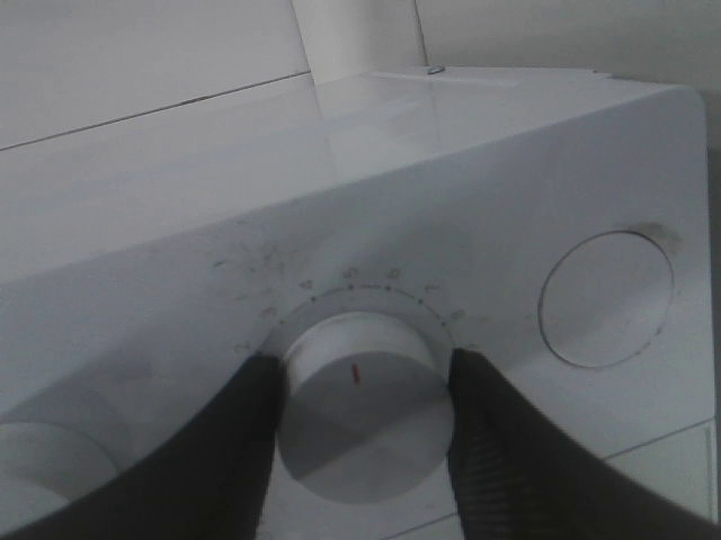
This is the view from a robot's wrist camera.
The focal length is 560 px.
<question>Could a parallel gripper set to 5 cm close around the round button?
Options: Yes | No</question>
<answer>Yes</answer>
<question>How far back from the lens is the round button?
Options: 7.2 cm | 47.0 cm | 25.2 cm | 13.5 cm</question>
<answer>13.5 cm</answer>
